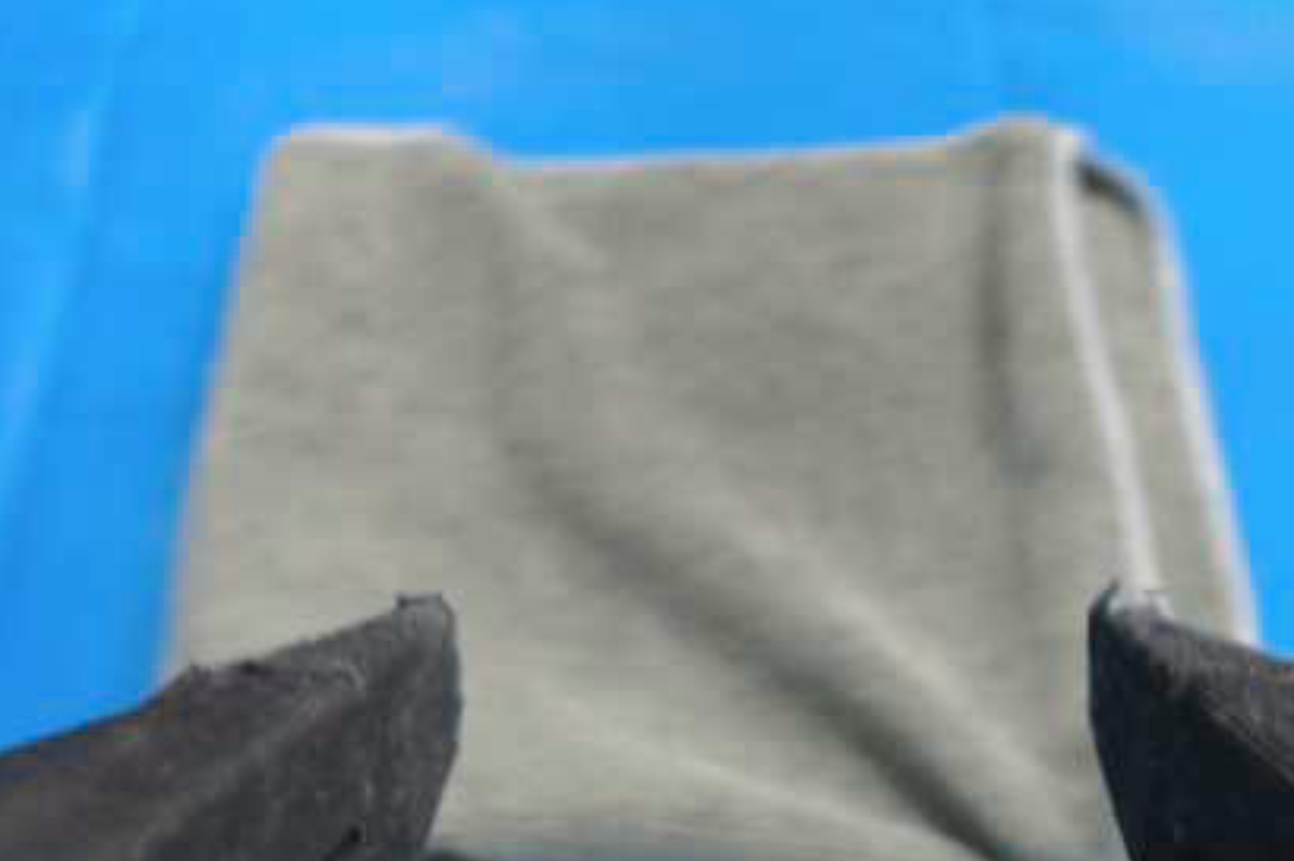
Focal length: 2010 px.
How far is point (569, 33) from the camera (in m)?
0.61
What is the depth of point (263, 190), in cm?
53.8
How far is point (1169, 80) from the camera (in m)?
0.58
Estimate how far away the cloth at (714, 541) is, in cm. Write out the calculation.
Actual size ~ 23.4 cm
Edge pixels: (192, 549), (1230, 535)
Size in pixels = sqrt((1230 - 192)**2 + (549 - 535)**2) = 1038 px
Depth = focal length * actual size / size in pixels = 2010 * 23.4 / 1038 = 45.3 cm
